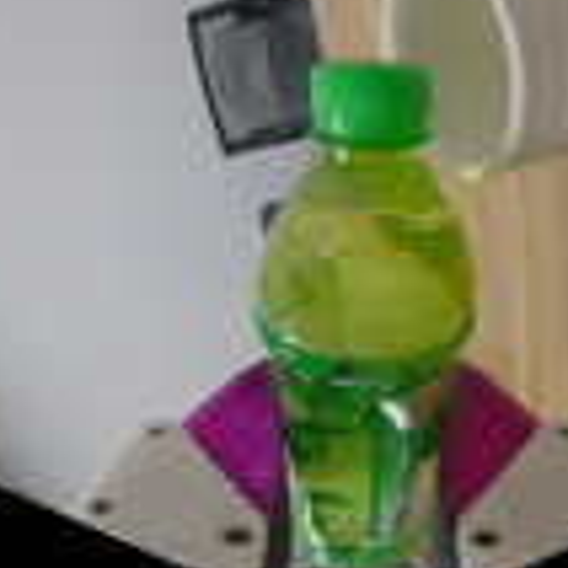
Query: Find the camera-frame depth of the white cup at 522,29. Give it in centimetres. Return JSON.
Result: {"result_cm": 7.9}
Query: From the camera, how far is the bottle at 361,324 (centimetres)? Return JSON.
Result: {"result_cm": 9.5}
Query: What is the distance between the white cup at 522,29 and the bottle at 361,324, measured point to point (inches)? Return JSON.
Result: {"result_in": 2.8}
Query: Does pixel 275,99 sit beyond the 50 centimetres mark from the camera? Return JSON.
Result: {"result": true}
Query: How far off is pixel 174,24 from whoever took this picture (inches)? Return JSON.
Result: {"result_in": 53.4}
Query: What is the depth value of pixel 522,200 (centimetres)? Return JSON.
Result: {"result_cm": 23.1}
